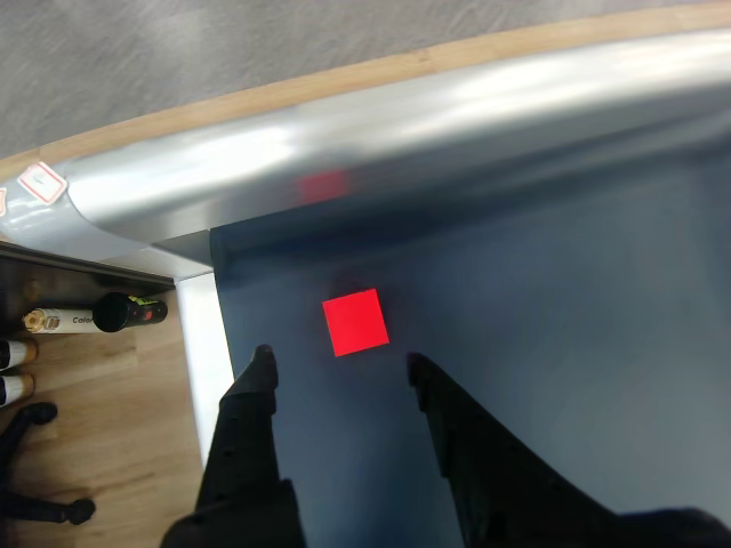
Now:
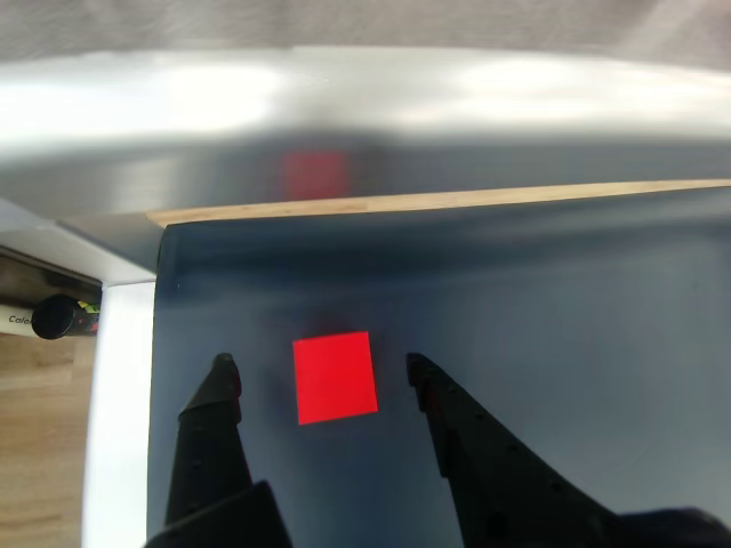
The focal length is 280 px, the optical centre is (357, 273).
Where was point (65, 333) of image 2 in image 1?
[124, 325]
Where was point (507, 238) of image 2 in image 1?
[489, 193]
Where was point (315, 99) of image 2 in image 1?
[313, 141]
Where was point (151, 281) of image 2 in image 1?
[210, 272]
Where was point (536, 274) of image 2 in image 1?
[516, 222]
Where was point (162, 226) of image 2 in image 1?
[208, 230]
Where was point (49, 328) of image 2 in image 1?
[110, 322]
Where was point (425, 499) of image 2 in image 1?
hidden
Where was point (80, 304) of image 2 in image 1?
[131, 298]
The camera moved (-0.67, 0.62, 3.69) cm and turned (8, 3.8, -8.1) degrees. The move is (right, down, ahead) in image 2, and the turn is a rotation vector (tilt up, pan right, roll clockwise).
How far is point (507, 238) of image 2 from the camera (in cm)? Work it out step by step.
Match in image 1: (489, 193)
Lens distortion: small
With the camera's turn undone = (489, 193) rotated by (-8, -3.8, 8.1) degrees = (471, 252)
Disparity in x = 471 - 507 = -36 px
Pixels from centre = 471 - 357 = 114 px
Depth = (focal length × move right - pixels from centre × move ahead) / disparity = (280 × (-0.67) - 114 × 3.69) / (-36) = (-187.6 - 420.66) / (-36) = -608.26 / (-36) = 16.9 cm
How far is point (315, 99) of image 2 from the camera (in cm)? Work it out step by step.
Match in image 1: (313, 141)
Lens distortion: small
With the camera's turn undone = (313, 141) rotated by (-8, -3.8, 8.1) degrees = (312, 179)
Disparity in y = 179 - 99 = 80 px
Pixels from centre = 179 - 273 = -94 px
Depth = (focal length × move down - pixels from centre × move ahead) / disparity = (280 × 0.62 - (-94) × 3.69) / 80 = (173.6 - (-346.86)) / 80 = 520.46 / 80 = 6.5 cm
